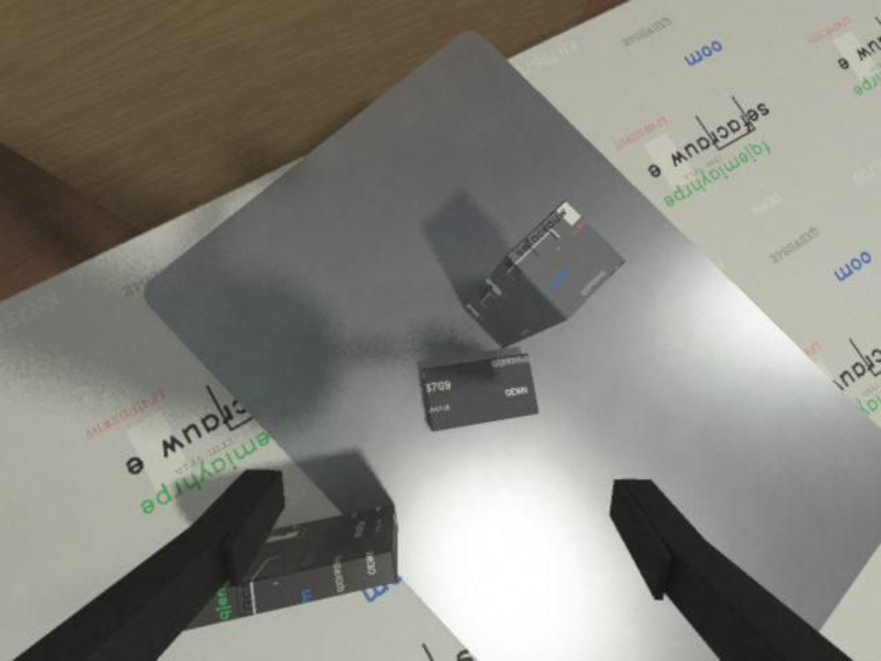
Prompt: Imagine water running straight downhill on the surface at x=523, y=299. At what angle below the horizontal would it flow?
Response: 90°.

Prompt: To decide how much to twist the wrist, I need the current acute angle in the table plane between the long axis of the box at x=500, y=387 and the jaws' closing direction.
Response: 10°.

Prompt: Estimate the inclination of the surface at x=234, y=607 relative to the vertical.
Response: 90°.

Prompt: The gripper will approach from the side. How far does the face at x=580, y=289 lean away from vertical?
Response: 90°.

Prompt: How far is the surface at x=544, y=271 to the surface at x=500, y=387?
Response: 0.099 m.

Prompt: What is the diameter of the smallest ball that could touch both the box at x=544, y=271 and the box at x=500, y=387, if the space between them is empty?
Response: 0.005 m.

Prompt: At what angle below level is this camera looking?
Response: 80°.

